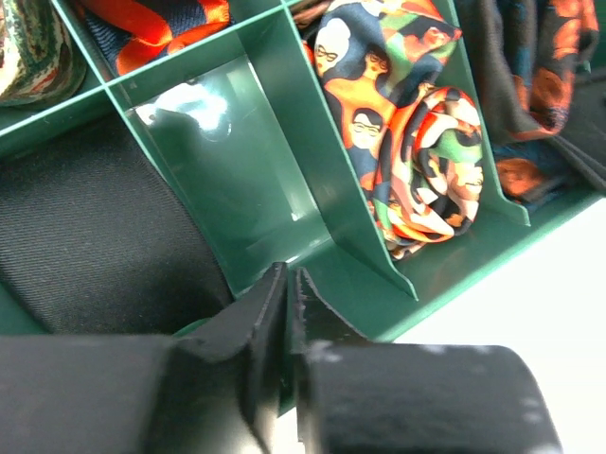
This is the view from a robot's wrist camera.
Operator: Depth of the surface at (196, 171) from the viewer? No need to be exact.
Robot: Roughly 7 in
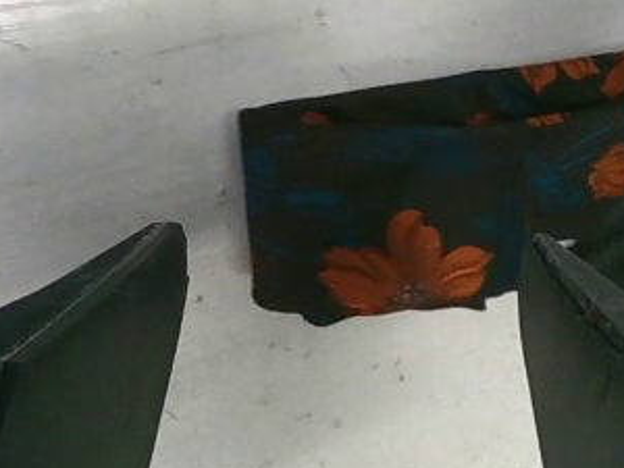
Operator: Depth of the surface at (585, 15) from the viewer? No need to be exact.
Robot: Roughly 10 in
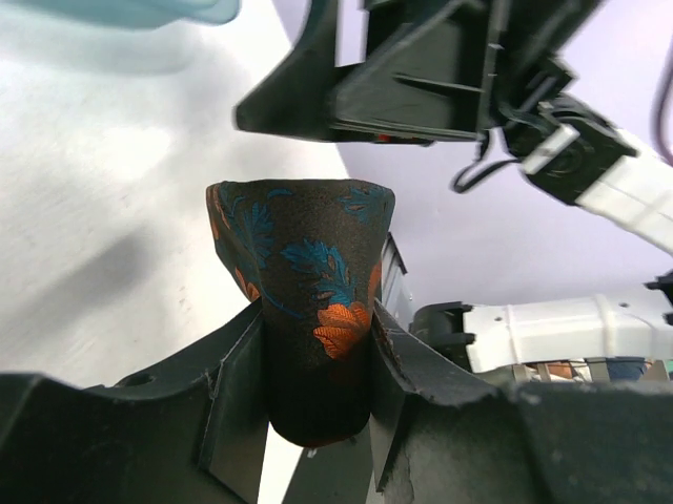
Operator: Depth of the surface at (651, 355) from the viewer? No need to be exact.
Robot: Roughly 15 in
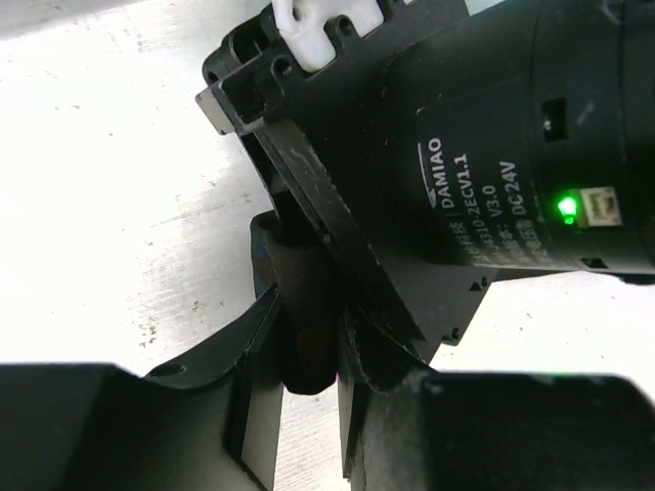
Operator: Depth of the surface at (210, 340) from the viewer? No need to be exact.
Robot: Roughly 4 in
